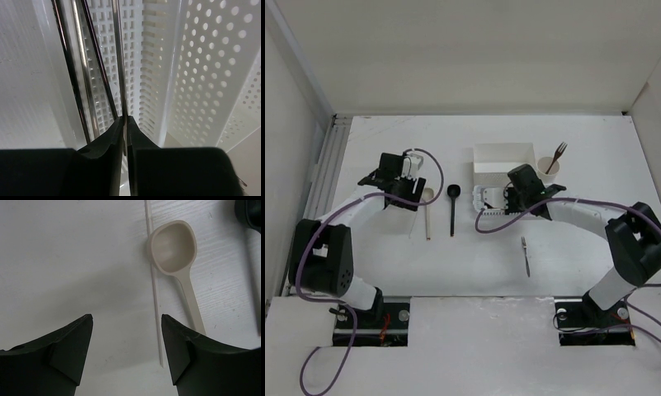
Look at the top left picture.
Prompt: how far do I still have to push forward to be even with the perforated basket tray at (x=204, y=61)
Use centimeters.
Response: 2.5 cm

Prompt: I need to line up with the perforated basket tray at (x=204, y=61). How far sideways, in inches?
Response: 2.5 in to the right

